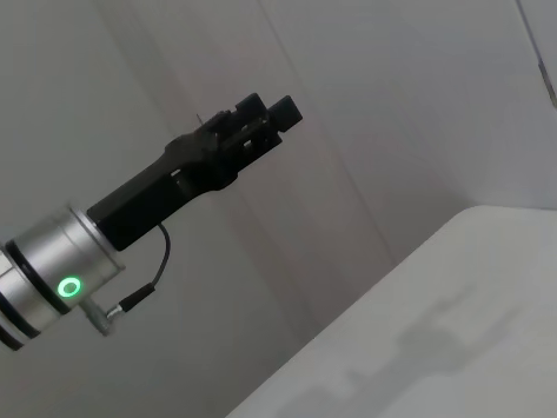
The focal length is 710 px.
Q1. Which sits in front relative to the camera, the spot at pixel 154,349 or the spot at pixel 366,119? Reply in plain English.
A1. The spot at pixel 366,119 is in front.

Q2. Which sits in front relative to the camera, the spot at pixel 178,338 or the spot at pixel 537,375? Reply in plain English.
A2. The spot at pixel 537,375 is in front.

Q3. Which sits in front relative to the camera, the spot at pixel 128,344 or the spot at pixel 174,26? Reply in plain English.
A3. The spot at pixel 174,26 is in front.

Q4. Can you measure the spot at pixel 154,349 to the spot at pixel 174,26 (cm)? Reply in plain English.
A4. They're about 61.0 cm apart.

